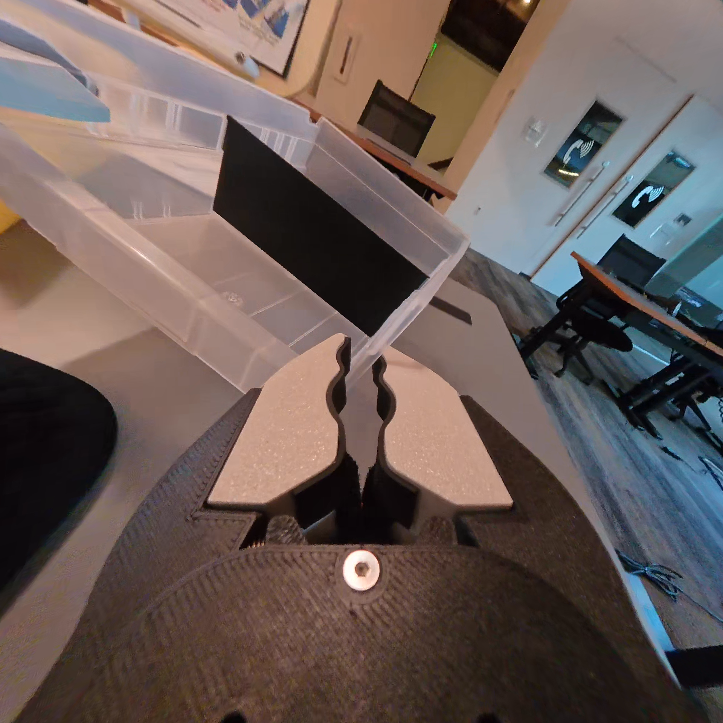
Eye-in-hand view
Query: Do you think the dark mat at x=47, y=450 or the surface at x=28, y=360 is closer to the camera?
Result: the dark mat at x=47, y=450
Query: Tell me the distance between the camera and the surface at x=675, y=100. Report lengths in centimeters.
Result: 329.9 centimeters
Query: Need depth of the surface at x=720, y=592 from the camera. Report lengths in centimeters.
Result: 144.0 centimeters
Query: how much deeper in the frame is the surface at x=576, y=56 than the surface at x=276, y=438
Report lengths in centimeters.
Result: 313.7 centimeters
